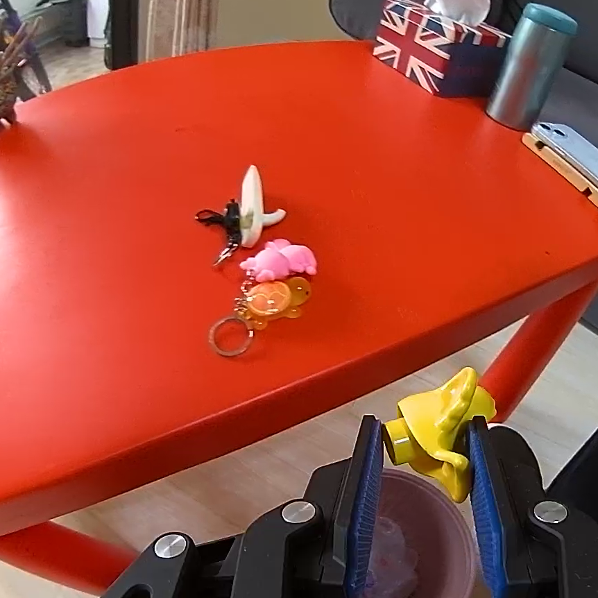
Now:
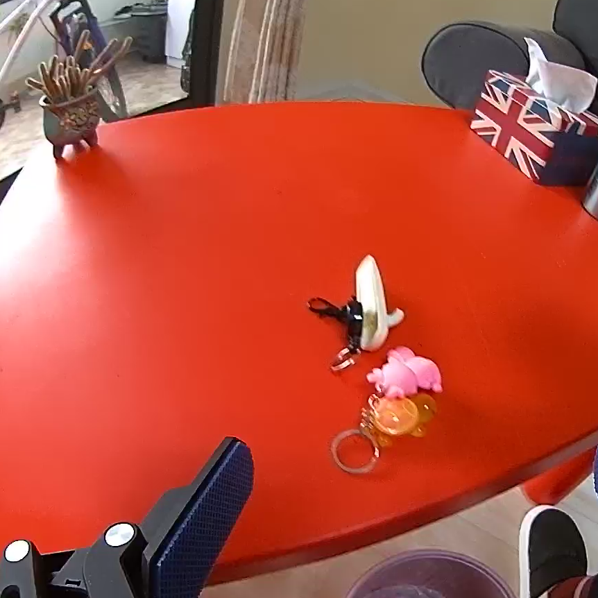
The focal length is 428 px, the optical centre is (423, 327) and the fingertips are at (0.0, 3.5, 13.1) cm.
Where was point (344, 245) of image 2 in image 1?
[236, 164]
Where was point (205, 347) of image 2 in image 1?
[105, 268]
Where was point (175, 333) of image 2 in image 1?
[81, 262]
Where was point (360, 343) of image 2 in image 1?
[240, 241]
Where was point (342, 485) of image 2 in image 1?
[218, 369]
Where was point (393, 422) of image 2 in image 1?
[266, 305]
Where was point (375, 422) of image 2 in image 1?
[248, 305]
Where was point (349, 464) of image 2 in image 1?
[225, 348]
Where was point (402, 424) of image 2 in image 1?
[274, 306]
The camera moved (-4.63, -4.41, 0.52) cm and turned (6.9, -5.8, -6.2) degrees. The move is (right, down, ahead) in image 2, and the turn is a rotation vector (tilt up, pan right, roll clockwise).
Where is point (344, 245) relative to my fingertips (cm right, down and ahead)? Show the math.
Match in image 1: (236, 164)
Lens distortion: too large to triangulate
Estimated depth ≈ 32.9 cm
Right of the camera ≈ -6.3 cm
Down from the camera ≈ -6.5 cm
From the fingertips = (right, down, depth) - fingertips = (-6.3, -6.5, 32.9) - (0.0, 3.5, 13.1) = (-6.3, -10.0, 19.8) cm
Between the fingers? no
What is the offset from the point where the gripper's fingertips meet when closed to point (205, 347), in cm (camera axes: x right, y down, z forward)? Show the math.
Match in image 1: (105, 268)
Lens distortion: too large to triangulate
Estimated depth ≈ 23.4 cm
Right of the camera ≈ -13.2 cm
Down from the camera ≈ 1.2 cm
From the fingertips = (right, down, depth) - fingertips = (-13.2, 1.2, 23.4) - (0.0, 3.5, 13.1) = (-13.2, -2.3, 10.3) cm
Between the fingers? no
